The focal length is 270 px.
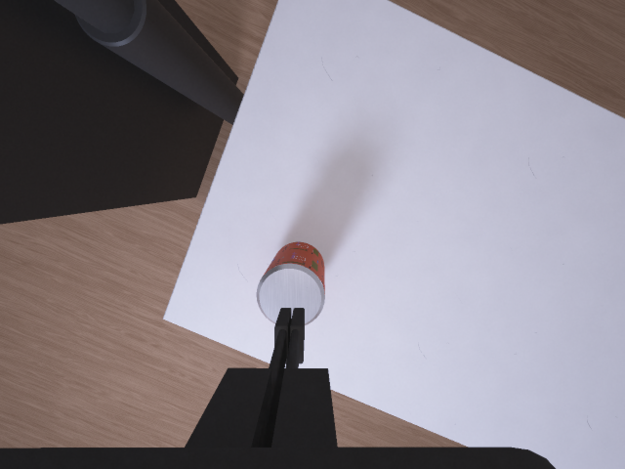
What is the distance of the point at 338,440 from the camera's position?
4.783 feet

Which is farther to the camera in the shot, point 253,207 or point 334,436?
point 253,207

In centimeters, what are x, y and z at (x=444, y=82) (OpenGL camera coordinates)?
(16.6, 19.1, -33.9)

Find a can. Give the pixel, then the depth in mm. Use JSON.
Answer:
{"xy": [293, 282], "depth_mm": 282}

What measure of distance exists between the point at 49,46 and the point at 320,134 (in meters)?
0.47

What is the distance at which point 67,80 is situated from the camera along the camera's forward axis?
1.593ft

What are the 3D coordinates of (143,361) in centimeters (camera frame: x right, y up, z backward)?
(-88.1, -65.8, -140.5)

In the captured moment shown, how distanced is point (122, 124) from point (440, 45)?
68.9 cm

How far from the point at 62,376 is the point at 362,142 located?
1977mm

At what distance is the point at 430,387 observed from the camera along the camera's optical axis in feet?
1.40

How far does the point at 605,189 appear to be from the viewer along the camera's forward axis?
14.06 inches

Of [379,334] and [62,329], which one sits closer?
[379,334]

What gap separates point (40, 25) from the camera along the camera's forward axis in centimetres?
41.4

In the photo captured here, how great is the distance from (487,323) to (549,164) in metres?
0.23

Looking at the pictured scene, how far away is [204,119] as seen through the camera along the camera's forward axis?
100.2 cm

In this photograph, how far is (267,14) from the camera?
1071mm

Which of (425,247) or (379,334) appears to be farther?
(379,334)

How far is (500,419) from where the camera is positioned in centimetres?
43.2
